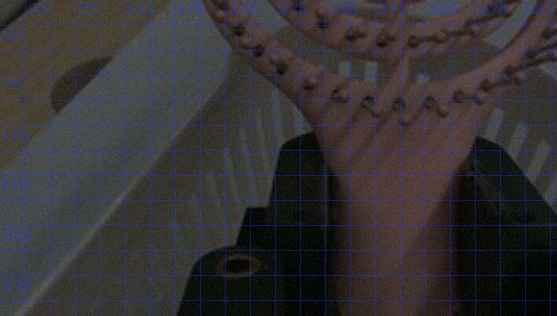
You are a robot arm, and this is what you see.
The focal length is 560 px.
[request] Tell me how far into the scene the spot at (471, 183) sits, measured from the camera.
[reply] 84 mm.
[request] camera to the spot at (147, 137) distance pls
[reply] 271 mm.
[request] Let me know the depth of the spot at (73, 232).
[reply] 241 mm.
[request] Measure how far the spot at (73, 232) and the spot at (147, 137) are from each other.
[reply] 56 mm.
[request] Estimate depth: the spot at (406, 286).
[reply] 87 mm.
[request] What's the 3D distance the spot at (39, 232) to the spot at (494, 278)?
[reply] 212 mm.
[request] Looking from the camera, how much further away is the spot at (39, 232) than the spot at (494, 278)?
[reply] 169 mm.
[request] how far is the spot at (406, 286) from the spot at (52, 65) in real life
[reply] 293 mm.
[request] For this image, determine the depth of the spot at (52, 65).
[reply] 329 mm.
